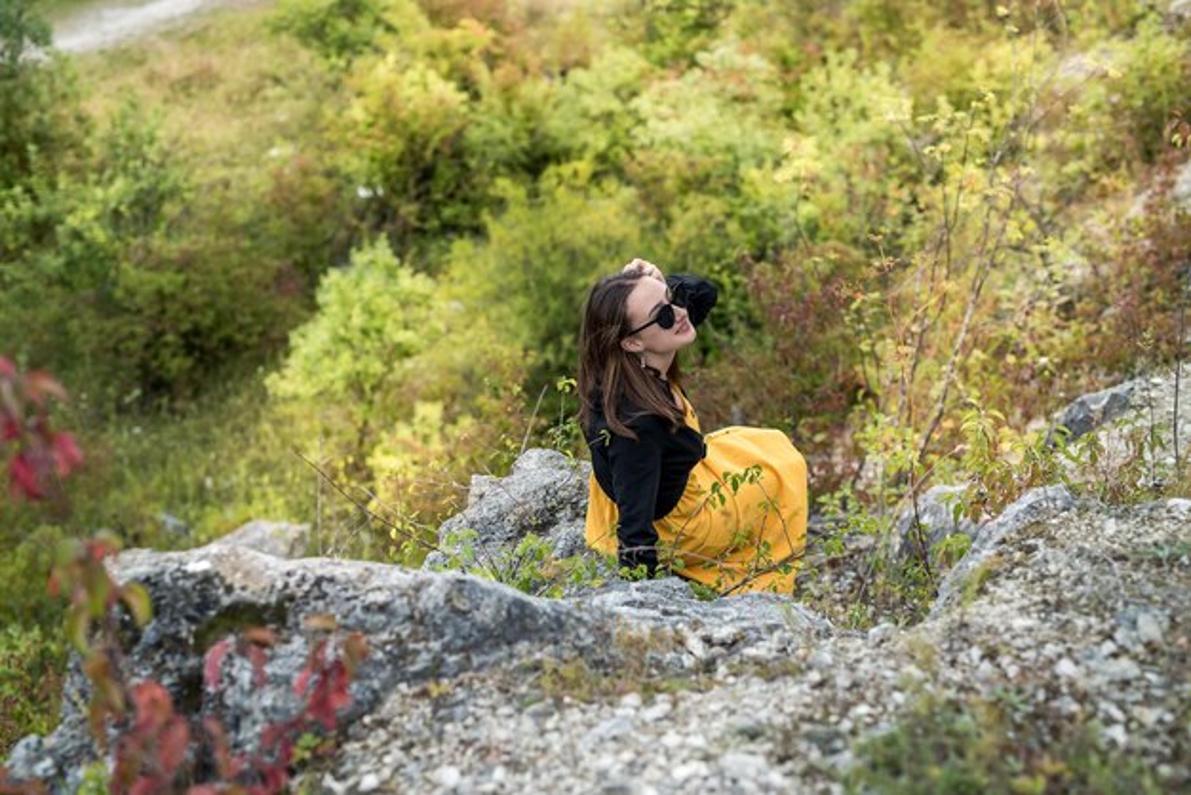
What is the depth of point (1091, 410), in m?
5.043
